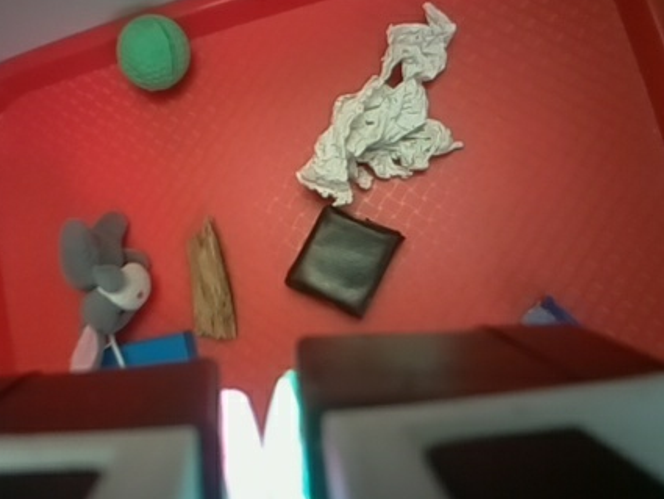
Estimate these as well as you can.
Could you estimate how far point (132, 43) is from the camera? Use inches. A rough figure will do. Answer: 10in
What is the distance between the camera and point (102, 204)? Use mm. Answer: 277mm
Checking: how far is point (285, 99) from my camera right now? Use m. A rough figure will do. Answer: 0.27m
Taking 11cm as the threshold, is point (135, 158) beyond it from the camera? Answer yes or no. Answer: Yes
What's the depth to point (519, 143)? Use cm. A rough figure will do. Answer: 26cm
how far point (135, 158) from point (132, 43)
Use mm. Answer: 62mm
